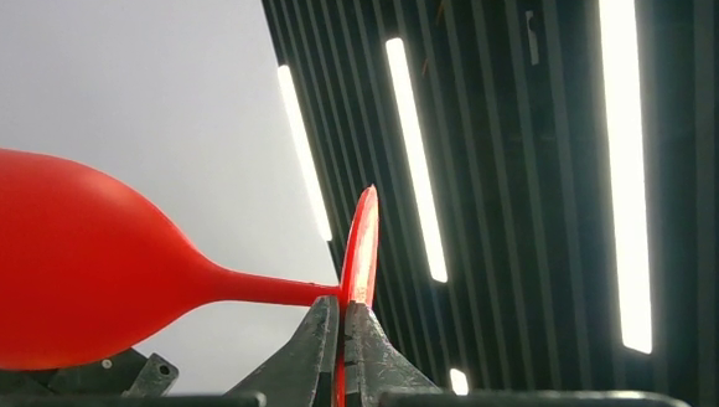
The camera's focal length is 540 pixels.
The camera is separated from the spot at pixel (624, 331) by 1.9 m.
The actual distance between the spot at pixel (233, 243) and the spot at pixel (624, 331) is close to 1.6 m.
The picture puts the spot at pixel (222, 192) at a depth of 0.9 m.
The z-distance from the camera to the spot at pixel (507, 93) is 2.0 m.
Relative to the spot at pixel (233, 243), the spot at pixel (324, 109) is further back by 2.3 m.
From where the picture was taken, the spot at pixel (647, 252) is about 1.7 m away.
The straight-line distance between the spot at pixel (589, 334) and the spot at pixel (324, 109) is 1.9 m.
